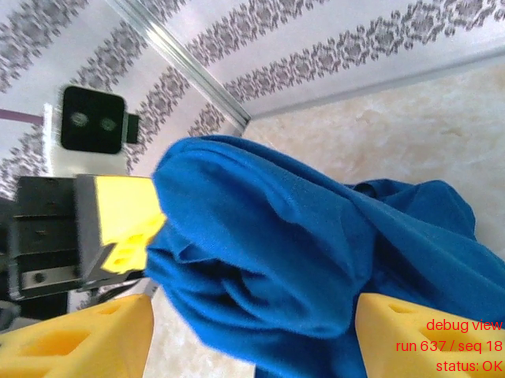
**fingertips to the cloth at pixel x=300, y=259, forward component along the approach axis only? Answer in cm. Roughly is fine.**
Approx. 3 centimeters.

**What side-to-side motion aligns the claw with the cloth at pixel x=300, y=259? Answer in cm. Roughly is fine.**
Right: 2 centimeters.

